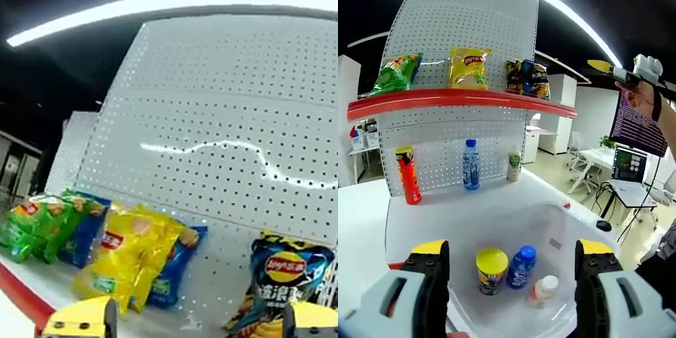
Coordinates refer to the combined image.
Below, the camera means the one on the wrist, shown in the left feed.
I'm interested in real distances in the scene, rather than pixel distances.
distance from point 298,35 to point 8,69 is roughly 4132 mm
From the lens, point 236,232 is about 518 mm away.
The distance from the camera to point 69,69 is 3038 mm.
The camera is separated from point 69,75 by 3163 mm.
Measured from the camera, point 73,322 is 79 mm away.
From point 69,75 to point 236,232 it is 3298 mm.
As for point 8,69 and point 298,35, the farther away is point 8,69.
